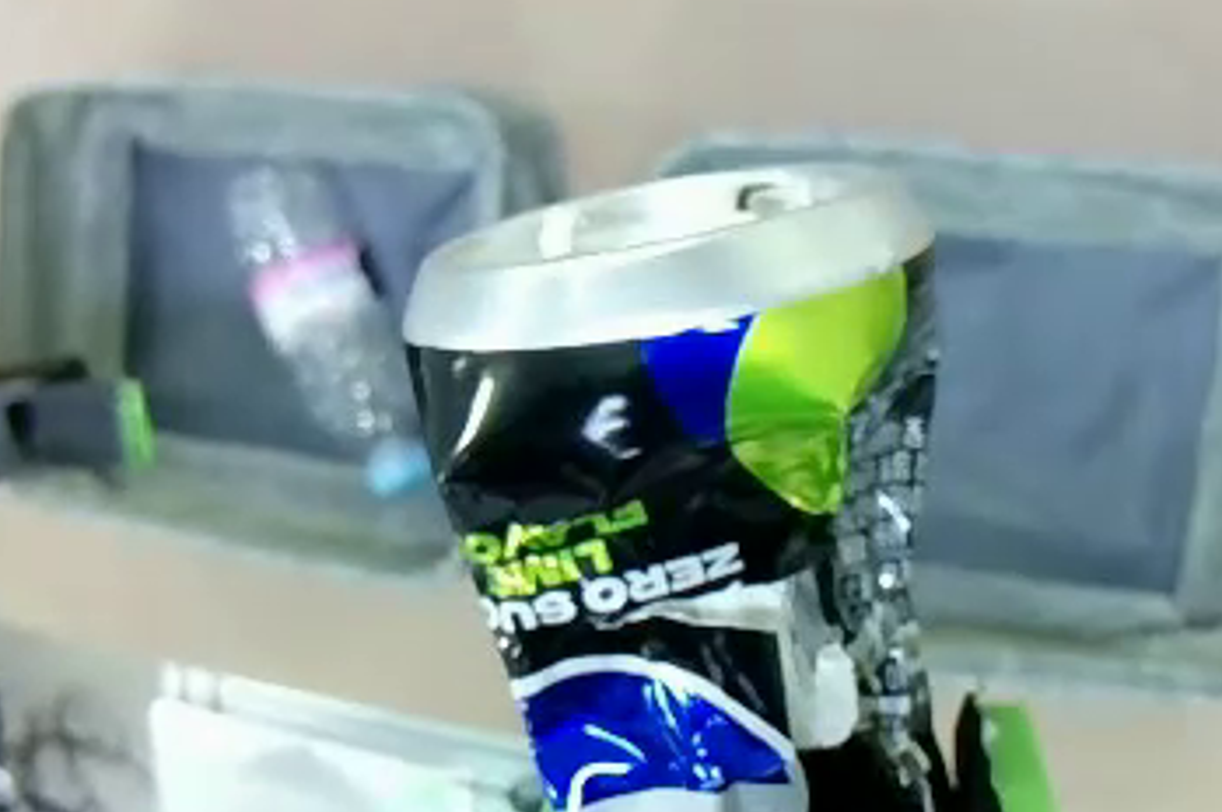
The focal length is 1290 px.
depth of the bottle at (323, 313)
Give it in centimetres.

58.9 centimetres.

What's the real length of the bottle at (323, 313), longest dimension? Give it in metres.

0.174 metres.

